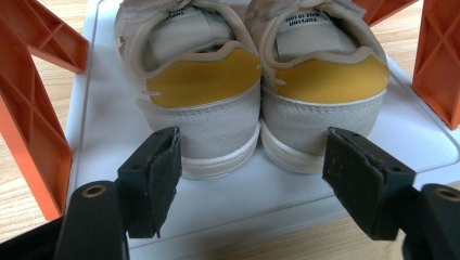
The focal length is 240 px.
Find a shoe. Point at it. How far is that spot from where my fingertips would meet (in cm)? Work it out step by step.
Where the fingertips would meet: at (250, 145), depth: about 11.4 cm
Shoe: at (205, 82), depth: about 8.5 cm
Forward = object depth - fingertip depth = 8.5 - 11.4 = -2.9 cm
Right of the fingertips: about -1.8 cm
Down from the fingertips: about -2.5 cm
Total distance = sqrt(forward^2 + right^2 + down^2) = sqrt((-2.9)^2 + (-1.8)^2 + (-2.5)^2) = 4.2 cm
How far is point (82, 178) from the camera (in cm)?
13.2
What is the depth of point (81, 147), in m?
0.14
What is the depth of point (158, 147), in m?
0.08
